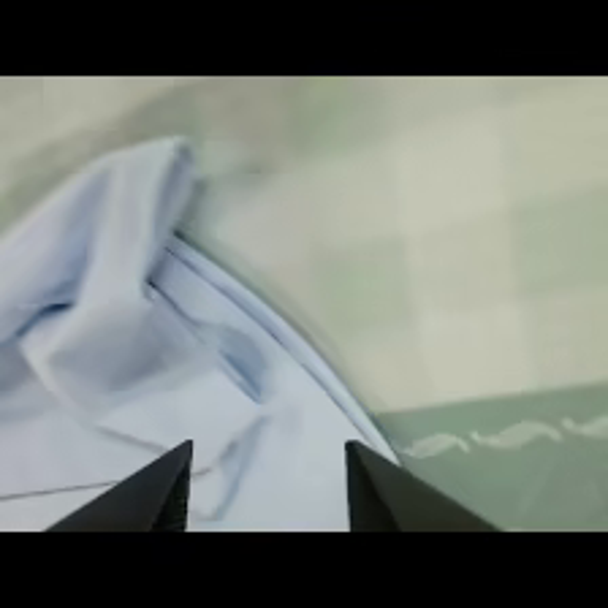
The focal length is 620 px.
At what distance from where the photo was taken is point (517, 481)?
0.269 m

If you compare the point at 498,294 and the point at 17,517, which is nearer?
the point at 498,294

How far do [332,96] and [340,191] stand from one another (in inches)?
1.56

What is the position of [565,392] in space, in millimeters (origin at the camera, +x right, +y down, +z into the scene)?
(122, 22, 253)

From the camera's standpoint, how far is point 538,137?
238mm

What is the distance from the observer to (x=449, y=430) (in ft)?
0.907

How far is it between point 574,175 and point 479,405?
100mm

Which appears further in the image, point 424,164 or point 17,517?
point 17,517

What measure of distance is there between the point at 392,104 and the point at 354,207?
44mm

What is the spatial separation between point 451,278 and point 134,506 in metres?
0.174

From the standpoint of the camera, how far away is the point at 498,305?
0.257 metres

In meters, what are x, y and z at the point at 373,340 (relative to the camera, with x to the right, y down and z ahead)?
(0.050, 0.001, 0.282)

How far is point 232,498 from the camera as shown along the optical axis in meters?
0.330

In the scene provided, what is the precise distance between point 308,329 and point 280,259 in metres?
0.036

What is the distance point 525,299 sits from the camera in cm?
25.2

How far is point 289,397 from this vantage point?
0.302 meters

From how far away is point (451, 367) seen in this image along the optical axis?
270 millimetres

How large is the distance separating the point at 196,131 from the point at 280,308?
0.091 metres

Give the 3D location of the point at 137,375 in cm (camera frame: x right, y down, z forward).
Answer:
(-6.5, 1.9, 31.7)

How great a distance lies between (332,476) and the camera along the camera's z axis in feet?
0.997
